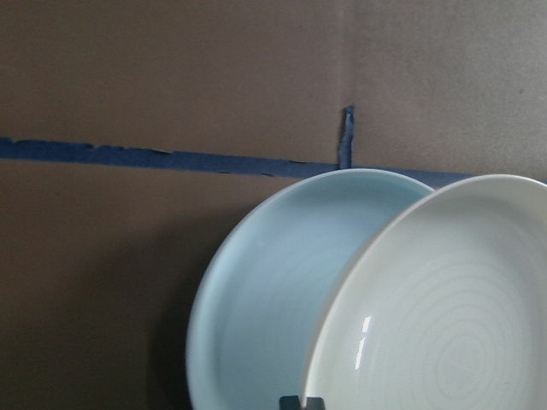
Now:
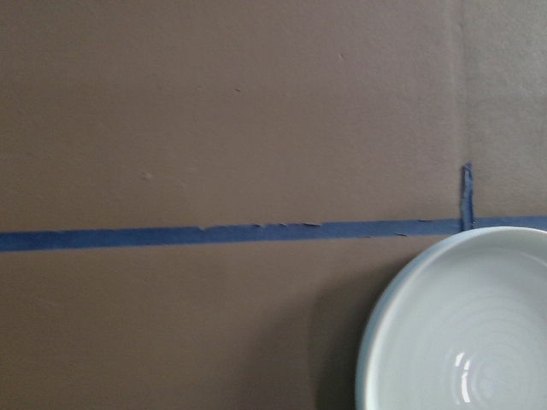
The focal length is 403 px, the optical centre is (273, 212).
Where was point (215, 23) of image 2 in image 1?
out of view
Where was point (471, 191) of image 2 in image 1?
[351, 136]
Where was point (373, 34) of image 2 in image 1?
out of view
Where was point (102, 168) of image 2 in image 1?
out of view
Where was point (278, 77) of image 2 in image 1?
out of view
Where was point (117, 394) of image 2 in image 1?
out of view
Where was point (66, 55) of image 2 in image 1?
out of view
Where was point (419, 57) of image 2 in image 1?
out of view
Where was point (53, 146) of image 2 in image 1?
out of view
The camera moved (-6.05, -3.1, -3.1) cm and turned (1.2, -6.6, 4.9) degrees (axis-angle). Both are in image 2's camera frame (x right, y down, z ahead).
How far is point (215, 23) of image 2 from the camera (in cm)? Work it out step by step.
In image 1: out of view, so can't triangulate
Depth by eye ≈ 24.0 cm
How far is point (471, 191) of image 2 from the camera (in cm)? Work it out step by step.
In image 1: (351, 136)
Lens distortion: small
With the camera's turn undone = (351, 136) rotated by (-1.2, 6.6, -4.9) degrees = (393, 134)
Shift in x = 393 - 471 = -78 px
Pixels from centre = 393 - 273 = 120 px
Depth = (focal length × move right - pixels from centre × move ahead) / shift = (403 × (-6.05) - 120 × (-3.1)) / (-78) = (-2438.15 - (-372)) / (-78) = -2066.15 / (-78) = 26.5 cm
